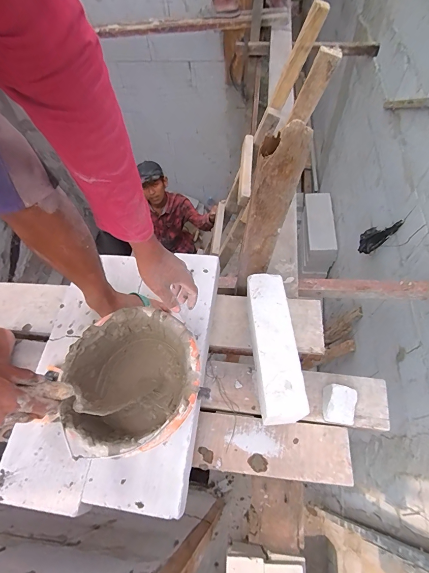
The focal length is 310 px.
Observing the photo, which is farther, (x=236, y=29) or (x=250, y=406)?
(x=236, y=29)

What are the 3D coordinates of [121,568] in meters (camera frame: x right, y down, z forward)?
(-0.188, 0.566, 0.614)

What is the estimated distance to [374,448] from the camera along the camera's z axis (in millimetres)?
1442

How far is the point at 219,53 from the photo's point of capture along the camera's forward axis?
7.372 ft

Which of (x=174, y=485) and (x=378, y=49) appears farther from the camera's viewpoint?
(x=378, y=49)

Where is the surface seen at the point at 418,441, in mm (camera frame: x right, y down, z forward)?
(726, 553, 1086)

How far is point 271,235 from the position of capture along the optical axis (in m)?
0.662

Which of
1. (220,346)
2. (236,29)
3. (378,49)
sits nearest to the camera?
(220,346)

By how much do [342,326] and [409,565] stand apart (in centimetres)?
109.2

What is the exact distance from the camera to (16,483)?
2.043 ft

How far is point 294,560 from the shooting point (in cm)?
163.3

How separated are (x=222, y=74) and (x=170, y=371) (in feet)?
8.480

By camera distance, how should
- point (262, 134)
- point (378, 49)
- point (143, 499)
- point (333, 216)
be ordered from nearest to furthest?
point (143, 499) < point (262, 134) < point (378, 49) < point (333, 216)

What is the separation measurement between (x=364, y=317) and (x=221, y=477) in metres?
1.617

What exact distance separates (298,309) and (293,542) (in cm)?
52.0

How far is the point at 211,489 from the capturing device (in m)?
2.273

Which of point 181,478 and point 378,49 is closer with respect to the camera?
point 181,478

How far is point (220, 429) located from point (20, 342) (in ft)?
1.983

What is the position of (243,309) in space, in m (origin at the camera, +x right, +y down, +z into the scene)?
(0.080, 0.063, 0.836)

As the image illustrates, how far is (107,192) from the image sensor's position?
0.384 meters

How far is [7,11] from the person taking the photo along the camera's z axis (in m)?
0.207

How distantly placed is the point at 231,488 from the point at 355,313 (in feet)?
5.221

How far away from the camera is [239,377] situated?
0.762m
